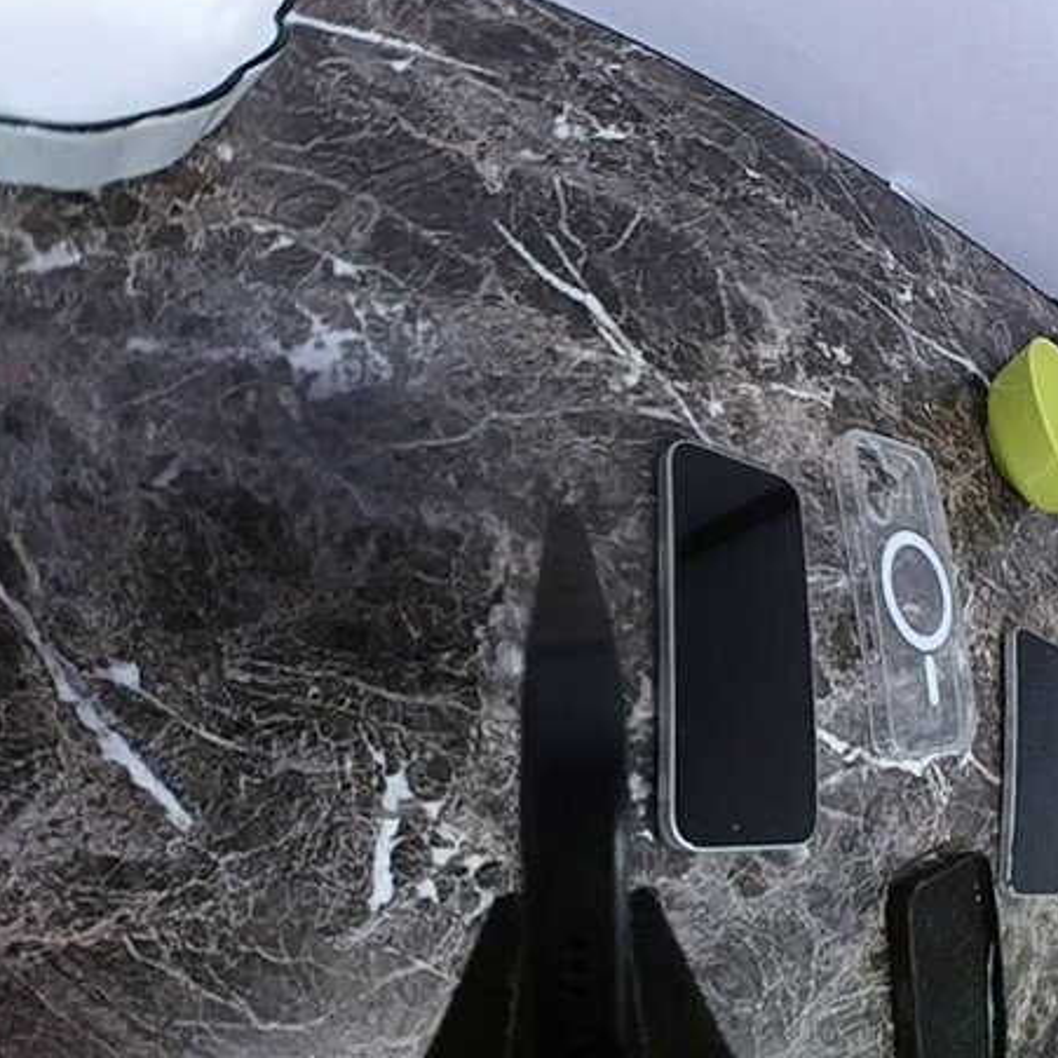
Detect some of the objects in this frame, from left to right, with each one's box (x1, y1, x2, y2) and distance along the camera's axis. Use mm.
1. black smartphone: [657, 441, 816, 852]; 260 mm
2. clear phone case: [835, 429, 976, 760]; 347 mm
3. black phone case: [887, 854, 1006, 1058]; 295 mm

